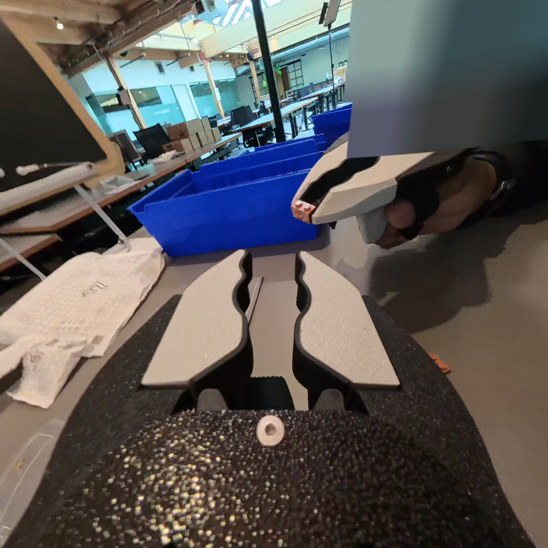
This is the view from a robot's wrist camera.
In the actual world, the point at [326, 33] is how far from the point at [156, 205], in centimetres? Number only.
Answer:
681.3
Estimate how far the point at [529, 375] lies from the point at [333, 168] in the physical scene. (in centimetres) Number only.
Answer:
19.3
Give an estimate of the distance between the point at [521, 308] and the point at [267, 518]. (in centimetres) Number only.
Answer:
25.4
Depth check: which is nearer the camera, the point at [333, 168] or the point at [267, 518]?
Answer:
point at [267, 518]
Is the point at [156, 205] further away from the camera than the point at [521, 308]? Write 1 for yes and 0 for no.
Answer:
1
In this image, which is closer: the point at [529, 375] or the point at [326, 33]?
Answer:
point at [529, 375]
